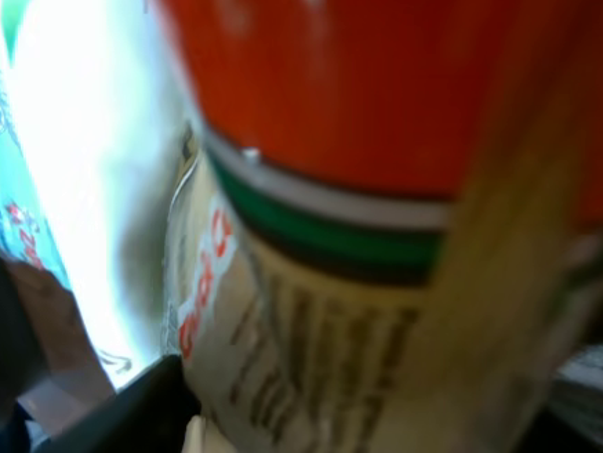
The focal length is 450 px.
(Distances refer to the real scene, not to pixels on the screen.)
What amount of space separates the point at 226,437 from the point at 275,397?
0.052ft

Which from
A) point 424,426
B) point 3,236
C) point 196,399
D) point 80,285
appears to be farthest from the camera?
point 3,236

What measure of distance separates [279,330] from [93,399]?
0.306 meters

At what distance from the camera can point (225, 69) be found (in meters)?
0.058

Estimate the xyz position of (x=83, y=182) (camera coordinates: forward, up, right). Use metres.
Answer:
(0.088, 0.008, -0.042)

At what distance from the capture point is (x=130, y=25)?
0.242 feet

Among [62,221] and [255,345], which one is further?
[62,221]

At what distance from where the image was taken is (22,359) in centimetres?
35.2

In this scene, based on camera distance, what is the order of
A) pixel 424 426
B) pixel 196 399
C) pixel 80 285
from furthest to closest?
pixel 80 285, pixel 196 399, pixel 424 426

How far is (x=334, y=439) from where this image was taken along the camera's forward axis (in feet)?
0.208

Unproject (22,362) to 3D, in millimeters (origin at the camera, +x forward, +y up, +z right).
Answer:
(353, -104, -213)

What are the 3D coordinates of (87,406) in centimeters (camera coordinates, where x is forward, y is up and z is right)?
(33.5, -13.1, -15.5)

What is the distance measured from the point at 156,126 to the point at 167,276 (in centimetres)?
3.1

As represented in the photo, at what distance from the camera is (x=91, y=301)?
0.106 m

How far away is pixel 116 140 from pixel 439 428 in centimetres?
7.1

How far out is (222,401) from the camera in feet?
0.246

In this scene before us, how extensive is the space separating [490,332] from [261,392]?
3.5 centimetres

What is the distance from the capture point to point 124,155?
0.276 feet

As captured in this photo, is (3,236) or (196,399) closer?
(196,399)

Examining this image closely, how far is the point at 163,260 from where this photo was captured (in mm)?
98

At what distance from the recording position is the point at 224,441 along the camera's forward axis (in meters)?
0.078

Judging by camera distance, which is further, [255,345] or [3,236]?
[3,236]

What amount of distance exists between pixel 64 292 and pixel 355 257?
0.837ft
